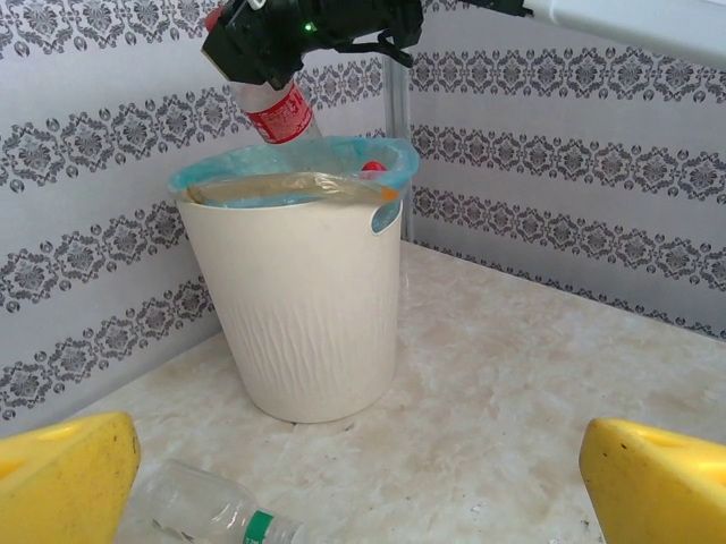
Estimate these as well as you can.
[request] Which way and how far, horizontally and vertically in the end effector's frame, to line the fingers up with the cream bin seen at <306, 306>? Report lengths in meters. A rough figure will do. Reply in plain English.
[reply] The in-plane displacement from the gripper axis to the cream bin seen at <306, 306> amounts to 0.05 meters to the left and 0.16 meters down.
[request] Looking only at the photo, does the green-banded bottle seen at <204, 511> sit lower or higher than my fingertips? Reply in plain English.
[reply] In the photo, the green-banded bottle seen at <204, 511> appears lower than the fingertips.
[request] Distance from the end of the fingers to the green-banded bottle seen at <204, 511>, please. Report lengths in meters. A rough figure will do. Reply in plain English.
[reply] From the fingertips, the distance to the green-banded bottle seen at <204, 511> comes to 0.41 meters.
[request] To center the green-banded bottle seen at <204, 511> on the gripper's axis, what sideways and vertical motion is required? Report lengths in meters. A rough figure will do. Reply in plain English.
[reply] To line the gripper up with the green-banded bottle seen at <204, 511> in its own frame, it should move 0.15 meters to the left and 0.32 meters down.
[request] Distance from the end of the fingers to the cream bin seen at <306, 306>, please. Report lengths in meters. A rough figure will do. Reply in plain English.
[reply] From the fingertips, the distance to the cream bin seen at <306, 306> comes to 0.37 meters.
